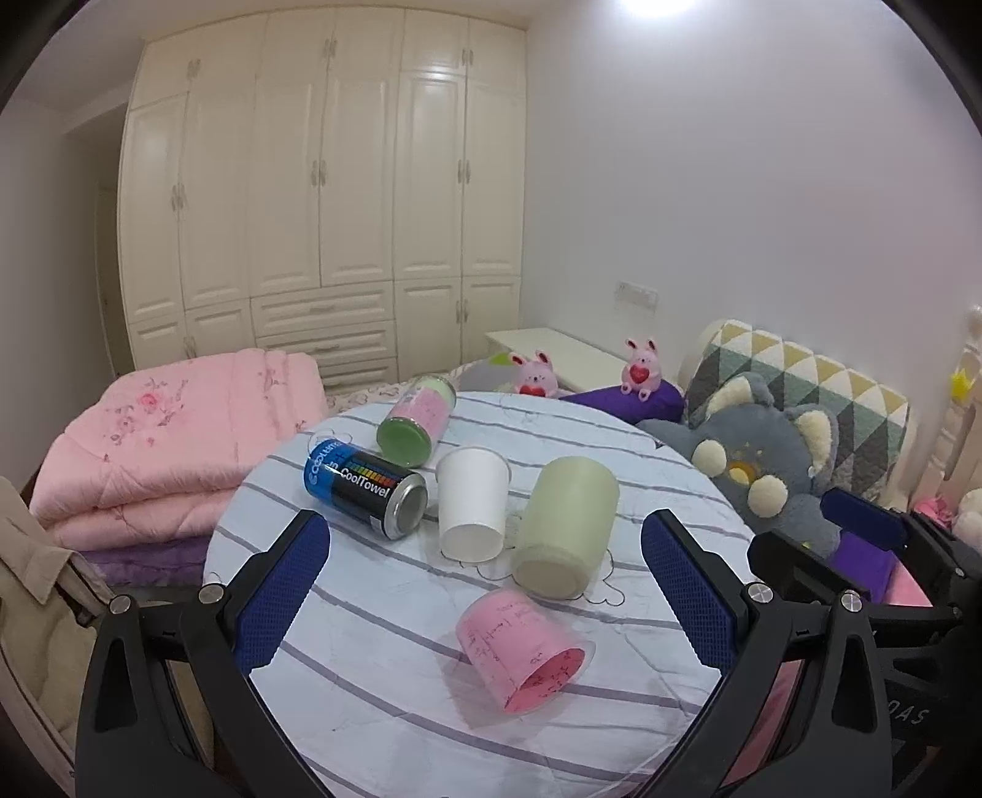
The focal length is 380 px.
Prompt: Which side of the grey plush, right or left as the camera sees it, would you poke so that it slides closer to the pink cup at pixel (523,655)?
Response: right

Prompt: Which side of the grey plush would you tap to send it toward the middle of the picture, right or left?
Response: right

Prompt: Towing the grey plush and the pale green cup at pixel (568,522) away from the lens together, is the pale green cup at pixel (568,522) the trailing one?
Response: yes

